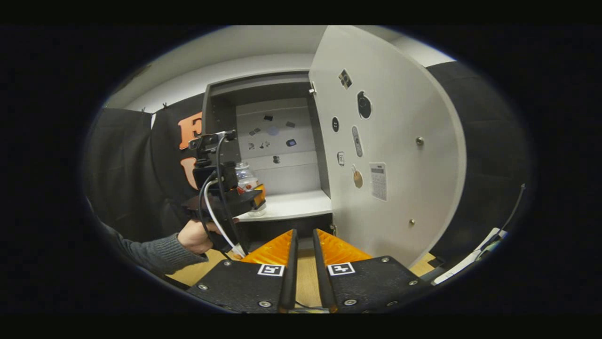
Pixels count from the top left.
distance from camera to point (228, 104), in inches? 19.7in
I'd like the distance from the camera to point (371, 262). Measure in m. 0.065m
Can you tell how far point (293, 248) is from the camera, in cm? 10.6cm
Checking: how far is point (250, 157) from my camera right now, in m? 0.743m
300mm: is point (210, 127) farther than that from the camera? yep
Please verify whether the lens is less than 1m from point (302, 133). yep
